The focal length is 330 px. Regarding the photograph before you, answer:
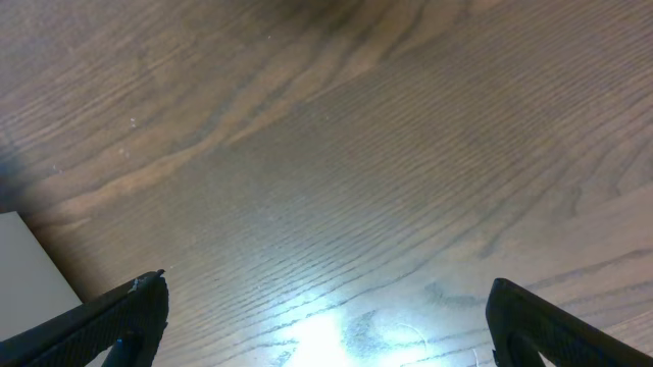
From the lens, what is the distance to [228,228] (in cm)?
28.2

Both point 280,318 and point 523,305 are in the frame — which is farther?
point 280,318

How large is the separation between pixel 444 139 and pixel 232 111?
0.174 metres

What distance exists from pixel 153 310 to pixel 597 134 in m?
0.317

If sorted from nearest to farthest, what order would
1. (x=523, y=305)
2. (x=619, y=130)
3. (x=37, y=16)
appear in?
(x=523, y=305)
(x=619, y=130)
(x=37, y=16)

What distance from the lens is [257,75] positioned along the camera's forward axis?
10.60 inches

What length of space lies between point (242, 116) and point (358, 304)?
18.5cm

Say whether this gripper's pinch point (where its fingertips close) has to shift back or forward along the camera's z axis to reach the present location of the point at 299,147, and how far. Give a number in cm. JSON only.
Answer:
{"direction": "forward", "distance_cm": 17.7}

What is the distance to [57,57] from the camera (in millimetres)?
279

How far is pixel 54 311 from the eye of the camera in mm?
270

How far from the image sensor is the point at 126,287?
0.080 m

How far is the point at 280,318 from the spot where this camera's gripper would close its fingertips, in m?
0.212

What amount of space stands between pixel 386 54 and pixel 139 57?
20.4cm

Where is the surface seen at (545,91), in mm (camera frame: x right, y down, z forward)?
(173, -71, 256)

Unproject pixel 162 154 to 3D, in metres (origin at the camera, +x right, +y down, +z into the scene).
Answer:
(-0.137, -0.023, 0.280)

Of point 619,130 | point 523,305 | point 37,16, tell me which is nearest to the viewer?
point 523,305

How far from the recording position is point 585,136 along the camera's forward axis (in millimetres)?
257

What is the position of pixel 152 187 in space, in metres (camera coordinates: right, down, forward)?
(-0.147, 0.004, 0.284)

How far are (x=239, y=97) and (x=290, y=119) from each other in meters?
0.046

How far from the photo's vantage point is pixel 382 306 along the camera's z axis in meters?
0.279

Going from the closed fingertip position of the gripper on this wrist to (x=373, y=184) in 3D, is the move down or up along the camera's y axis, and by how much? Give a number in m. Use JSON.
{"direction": "up", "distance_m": 0.033}

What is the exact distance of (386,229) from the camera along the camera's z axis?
273mm

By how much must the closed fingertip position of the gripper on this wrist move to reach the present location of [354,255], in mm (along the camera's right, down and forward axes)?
(26, 27, 182)

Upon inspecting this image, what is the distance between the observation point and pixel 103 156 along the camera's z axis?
0.284 metres

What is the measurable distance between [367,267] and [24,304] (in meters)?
0.270

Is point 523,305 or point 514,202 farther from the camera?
point 514,202
